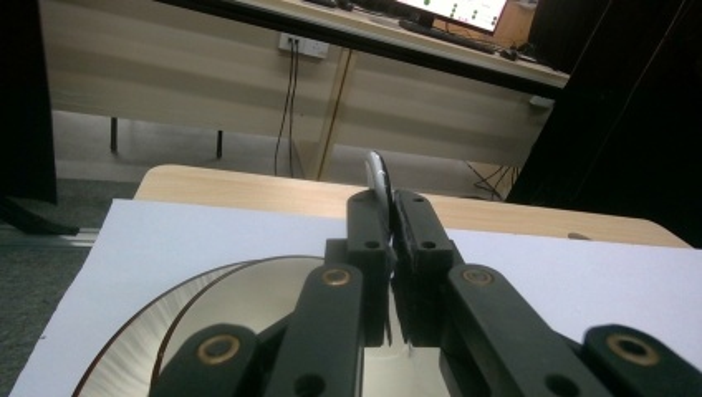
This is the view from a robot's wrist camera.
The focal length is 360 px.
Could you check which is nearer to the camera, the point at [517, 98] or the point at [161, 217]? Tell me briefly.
Going with the point at [161, 217].
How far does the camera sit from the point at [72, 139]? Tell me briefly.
Roughly 4.6 ft.
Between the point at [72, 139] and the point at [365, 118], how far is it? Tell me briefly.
It's about 3.8 ft.
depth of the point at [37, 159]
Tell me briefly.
3.0 ft, roughly.
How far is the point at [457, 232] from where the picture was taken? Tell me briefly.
1.2 ft from the camera.
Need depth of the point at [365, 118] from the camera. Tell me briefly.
4.7 ft or so.
